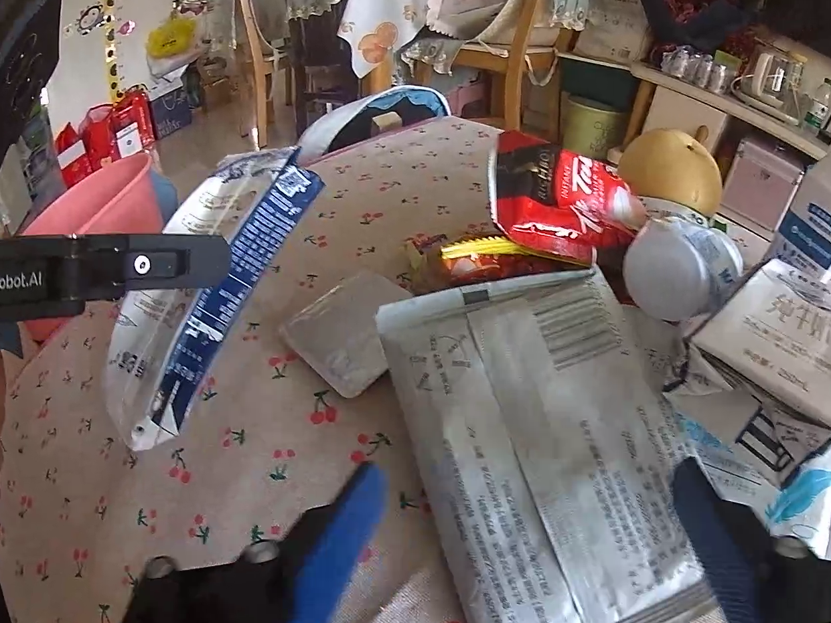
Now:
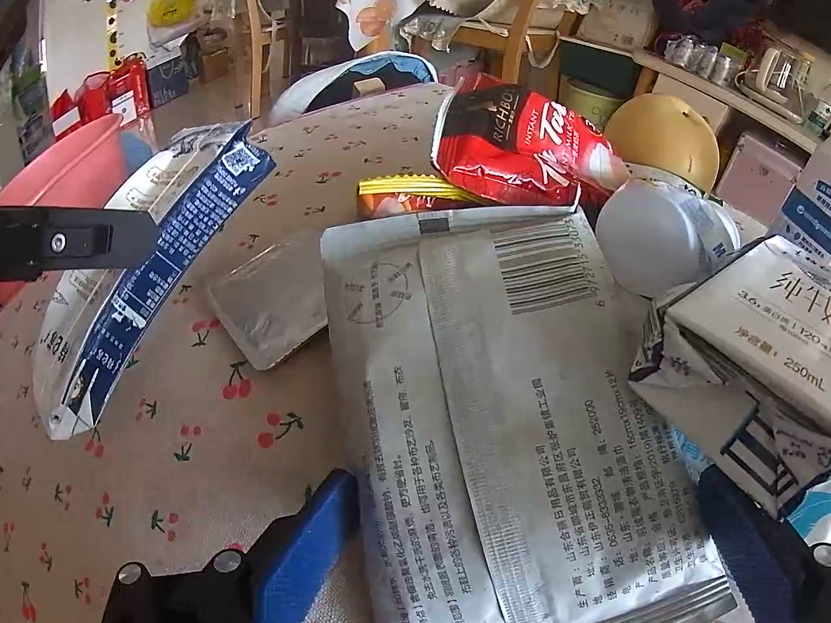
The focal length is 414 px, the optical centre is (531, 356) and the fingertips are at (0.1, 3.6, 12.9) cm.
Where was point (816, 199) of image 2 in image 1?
[808, 220]
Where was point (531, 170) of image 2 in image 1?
[571, 221]
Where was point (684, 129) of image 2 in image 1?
[689, 163]
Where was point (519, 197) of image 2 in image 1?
[565, 248]
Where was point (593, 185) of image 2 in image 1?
[619, 228]
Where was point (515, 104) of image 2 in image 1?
[551, 163]
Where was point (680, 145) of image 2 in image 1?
[686, 178]
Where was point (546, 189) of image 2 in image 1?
[585, 237]
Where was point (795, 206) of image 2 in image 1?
[790, 226]
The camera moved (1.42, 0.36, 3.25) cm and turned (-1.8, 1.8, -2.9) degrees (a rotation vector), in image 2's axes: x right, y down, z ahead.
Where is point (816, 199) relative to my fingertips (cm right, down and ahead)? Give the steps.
Same point in image 1: (808, 220)
Lens distortion: too large to triangulate
Depth by eye ≈ 17.3 cm
Right of the camera ≈ 15.4 cm
Down from the camera ≈ -8.5 cm
From the fingertips = (right, down, depth) - fingertips = (15.4, -8.5, 17.3) - (0.1, 3.6, 12.9) = (15.3, -12.1, 4.4) cm
Between the fingers? no
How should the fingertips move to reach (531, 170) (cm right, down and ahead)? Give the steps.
Same point in image 1: (571, 221)
Lens distortion: too large to triangulate
Depth by eye ≈ 13.7 cm
Right of the camera ≈ 0.0 cm
Down from the camera ≈ -6.6 cm
From the fingertips = (right, down, depth) - fingertips = (0.0, -6.6, 13.7) - (0.1, 3.6, 12.9) = (-0.1, -10.2, 0.8) cm
Between the fingers? no
